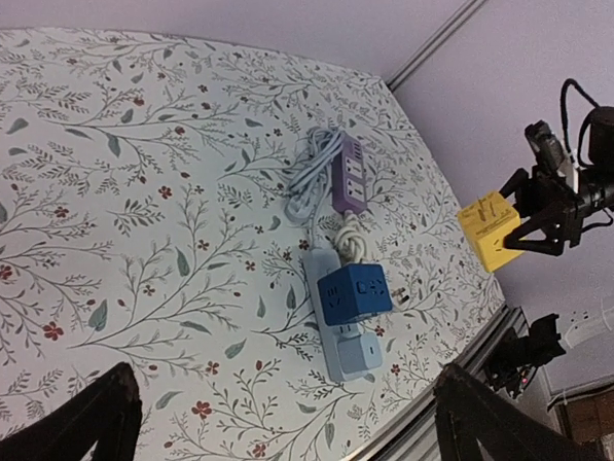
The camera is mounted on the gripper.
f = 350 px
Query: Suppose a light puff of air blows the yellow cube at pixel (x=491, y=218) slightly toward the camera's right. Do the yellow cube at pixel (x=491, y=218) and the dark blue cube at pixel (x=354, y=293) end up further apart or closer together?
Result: further apart
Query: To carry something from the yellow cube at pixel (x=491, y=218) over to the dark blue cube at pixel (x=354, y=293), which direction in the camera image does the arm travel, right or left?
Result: left
